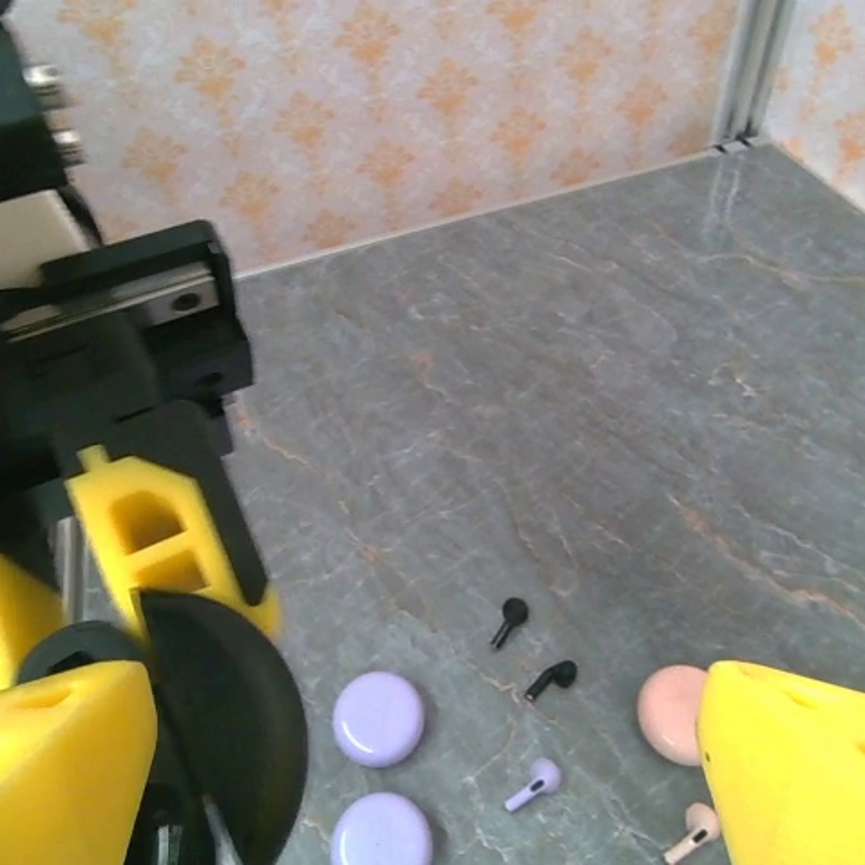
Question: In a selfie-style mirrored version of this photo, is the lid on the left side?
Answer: no

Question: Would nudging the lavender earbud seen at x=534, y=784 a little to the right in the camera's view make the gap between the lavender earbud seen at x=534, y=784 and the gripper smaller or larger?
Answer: larger

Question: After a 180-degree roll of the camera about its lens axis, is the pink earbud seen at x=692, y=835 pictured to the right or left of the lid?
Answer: left

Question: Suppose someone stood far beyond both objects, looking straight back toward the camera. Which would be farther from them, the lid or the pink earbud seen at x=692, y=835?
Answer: the lid

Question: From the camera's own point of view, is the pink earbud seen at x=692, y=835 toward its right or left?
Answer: right

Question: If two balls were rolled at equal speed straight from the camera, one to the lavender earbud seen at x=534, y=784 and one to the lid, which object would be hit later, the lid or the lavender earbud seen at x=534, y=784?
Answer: the lavender earbud

